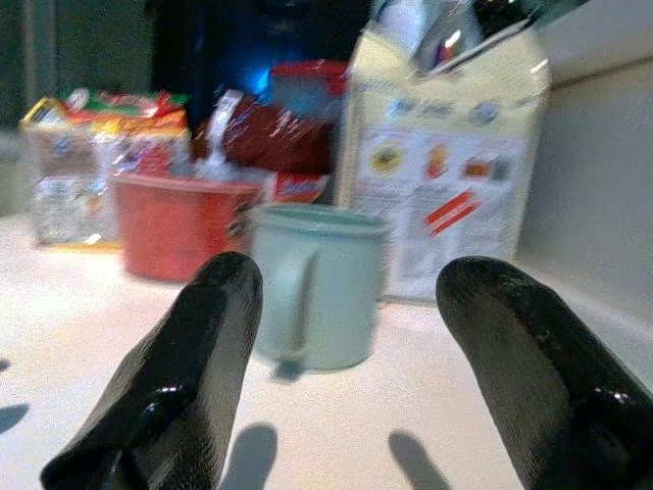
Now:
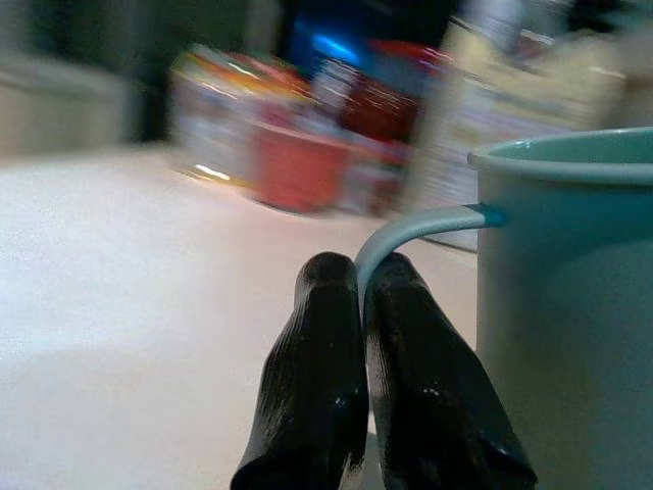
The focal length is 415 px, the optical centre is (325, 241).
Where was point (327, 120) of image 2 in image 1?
[219, 161]
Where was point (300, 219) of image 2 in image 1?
hidden
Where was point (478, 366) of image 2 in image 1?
on the gripper
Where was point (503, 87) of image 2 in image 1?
[421, 96]
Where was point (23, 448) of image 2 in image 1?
out of view
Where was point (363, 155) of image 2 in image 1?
[269, 198]
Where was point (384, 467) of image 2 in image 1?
on the gripper
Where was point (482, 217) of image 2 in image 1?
moved
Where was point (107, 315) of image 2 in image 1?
out of view
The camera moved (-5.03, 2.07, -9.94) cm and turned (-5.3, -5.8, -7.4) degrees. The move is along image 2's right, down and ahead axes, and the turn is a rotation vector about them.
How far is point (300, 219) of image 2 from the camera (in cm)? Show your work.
Match in image 1: hidden, so can't triangulate
Depth ≈ 42.2 cm
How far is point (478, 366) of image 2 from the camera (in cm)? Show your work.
Match in image 1: it moves with the camera, so can't triangulate
Depth ≈ 6.4 cm
